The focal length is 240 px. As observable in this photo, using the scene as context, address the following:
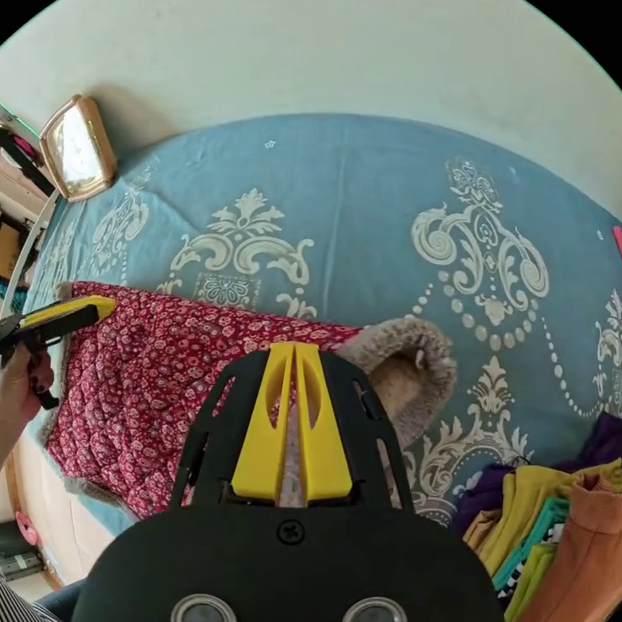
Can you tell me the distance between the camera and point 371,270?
291 millimetres

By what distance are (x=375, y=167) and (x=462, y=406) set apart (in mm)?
362

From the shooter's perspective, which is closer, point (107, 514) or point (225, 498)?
point (225, 498)

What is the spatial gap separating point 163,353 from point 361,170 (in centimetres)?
38.4

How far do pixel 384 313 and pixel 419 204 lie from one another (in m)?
0.181

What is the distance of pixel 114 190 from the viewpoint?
0.487 m

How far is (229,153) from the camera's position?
413 mm

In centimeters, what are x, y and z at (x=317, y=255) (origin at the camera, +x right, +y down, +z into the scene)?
(0.9, -7.3, 30.9)

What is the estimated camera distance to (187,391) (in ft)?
0.701

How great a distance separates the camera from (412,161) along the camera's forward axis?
343 mm

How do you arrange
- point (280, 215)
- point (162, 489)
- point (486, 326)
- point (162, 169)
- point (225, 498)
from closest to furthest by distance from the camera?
point (225, 498) → point (162, 489) → point (486, 326) → point (280, 215) → point (162, 169)

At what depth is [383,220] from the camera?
0.312 metres

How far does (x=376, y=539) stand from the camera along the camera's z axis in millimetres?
36

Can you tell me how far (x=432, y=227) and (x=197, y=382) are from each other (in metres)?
0.353

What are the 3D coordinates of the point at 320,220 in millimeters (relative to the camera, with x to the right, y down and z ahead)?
(15, -127, 325)

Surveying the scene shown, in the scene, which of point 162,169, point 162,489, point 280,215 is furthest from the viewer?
point 162,169

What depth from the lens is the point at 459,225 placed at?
297mm

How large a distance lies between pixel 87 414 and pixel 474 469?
51.1 cm

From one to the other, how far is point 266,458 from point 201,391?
0.611ft

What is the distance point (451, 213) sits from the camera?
0.999 ft

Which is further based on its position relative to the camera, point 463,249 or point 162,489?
point 463,249

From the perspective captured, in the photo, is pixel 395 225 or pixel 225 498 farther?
pixel 395 225

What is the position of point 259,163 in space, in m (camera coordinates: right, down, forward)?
(-0.086, -0.273, 0.386)
